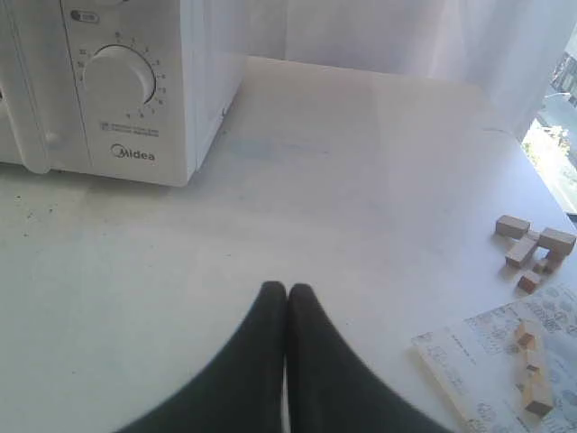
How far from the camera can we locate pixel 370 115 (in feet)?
1.911

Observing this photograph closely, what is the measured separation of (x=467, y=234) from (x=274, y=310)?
1.158 ft

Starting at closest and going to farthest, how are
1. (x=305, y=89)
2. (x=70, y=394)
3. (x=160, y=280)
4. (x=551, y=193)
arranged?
(x=70, y=394) → (x=160, y=280) → (x=551, y=193) → (x=305, y=89)

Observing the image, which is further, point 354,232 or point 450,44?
point 450,44

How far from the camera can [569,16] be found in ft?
2.088

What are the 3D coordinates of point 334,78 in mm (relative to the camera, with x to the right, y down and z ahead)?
(71, -178, 664)

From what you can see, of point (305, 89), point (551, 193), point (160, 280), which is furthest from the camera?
point (305, 89)

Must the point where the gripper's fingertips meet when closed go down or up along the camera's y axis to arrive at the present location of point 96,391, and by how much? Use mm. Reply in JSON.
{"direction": "down", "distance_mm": 80}

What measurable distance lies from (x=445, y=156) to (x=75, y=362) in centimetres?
42.2

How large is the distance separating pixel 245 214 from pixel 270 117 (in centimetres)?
18.9

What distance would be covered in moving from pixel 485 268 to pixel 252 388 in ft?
1.158

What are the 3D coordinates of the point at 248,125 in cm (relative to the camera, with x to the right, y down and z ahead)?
(-4.6, -8.6, 52.8)

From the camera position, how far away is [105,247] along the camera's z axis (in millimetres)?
351

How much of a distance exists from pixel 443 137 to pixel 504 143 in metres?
0.075

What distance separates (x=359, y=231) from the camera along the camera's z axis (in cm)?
39.7

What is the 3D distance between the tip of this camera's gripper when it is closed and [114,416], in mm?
185

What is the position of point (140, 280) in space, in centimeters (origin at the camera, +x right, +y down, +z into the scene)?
(-10.8, 6.1, 32.7)

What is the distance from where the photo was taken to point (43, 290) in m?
0.313

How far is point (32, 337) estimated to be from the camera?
0.930ft

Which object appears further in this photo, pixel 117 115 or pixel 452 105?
pixel 452 105

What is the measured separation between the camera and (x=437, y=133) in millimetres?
558

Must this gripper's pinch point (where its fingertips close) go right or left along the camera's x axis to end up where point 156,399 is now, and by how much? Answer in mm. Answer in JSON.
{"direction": "left", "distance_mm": 75}

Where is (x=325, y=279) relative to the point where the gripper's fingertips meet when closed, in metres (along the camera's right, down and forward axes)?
(0.031, 0.031, 0.227)

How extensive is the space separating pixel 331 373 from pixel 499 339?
0.935 ft

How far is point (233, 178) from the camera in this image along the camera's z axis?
0.442m

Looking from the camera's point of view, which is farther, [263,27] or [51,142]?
[263,27]

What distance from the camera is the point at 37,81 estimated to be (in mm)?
331
